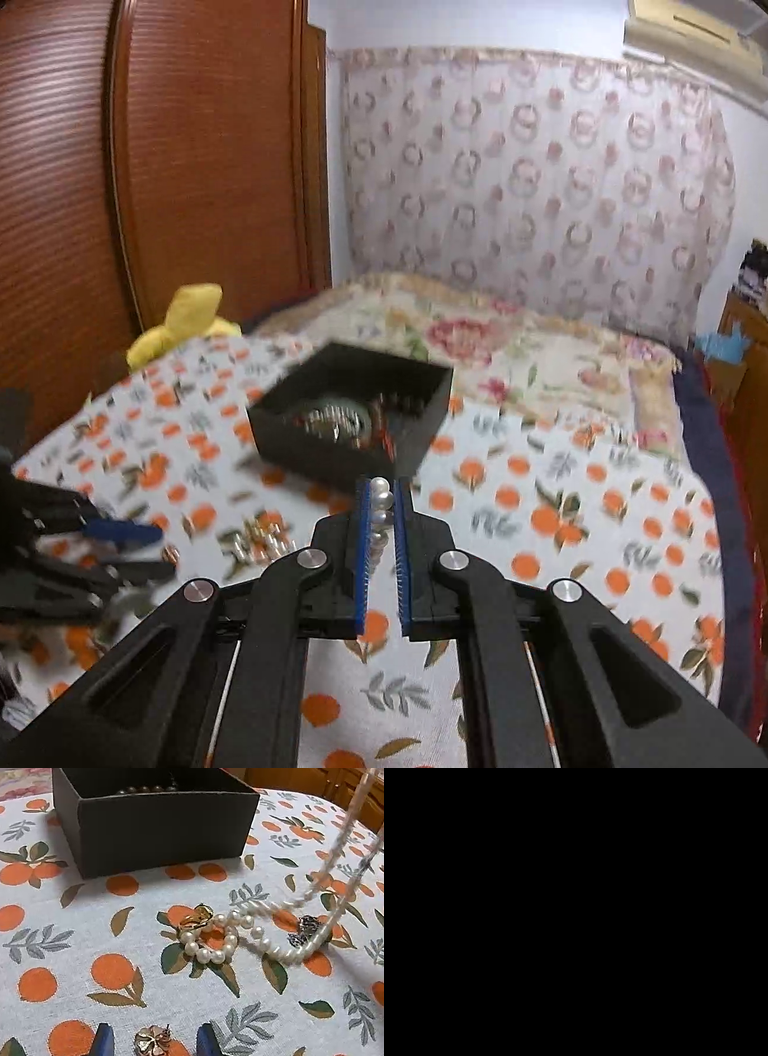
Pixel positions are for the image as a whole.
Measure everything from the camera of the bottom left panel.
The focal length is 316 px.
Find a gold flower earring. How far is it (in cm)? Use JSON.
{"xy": [153, 1042], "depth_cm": 13.2}
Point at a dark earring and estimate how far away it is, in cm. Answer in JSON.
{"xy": [305, 929], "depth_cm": 19.2}
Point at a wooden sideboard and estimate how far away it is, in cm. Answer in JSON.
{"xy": [336, 776], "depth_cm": 115.0}
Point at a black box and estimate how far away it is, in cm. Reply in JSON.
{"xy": [152, 811], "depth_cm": 17.6}
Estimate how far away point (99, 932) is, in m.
0.170
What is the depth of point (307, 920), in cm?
19.8
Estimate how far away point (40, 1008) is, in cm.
13.6
